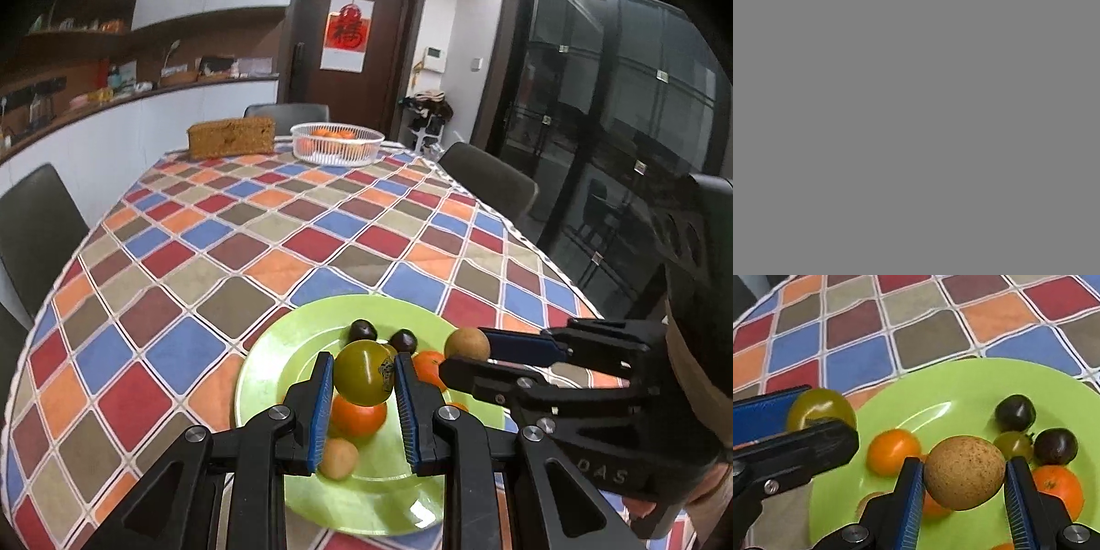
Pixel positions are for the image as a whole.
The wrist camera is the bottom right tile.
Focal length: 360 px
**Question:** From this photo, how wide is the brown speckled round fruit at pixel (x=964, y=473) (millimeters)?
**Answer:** 27

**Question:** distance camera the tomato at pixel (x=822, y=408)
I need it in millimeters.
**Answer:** 128

